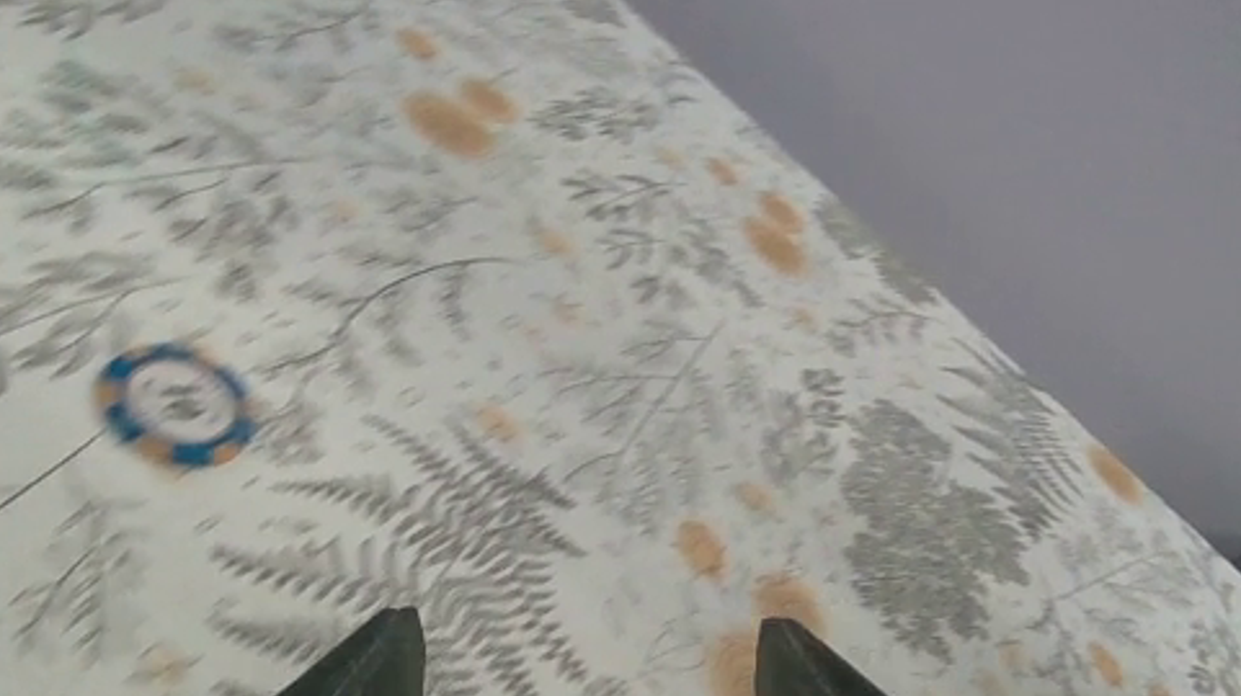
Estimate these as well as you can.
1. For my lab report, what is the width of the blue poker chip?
0.039 m
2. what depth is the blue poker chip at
0.290 m
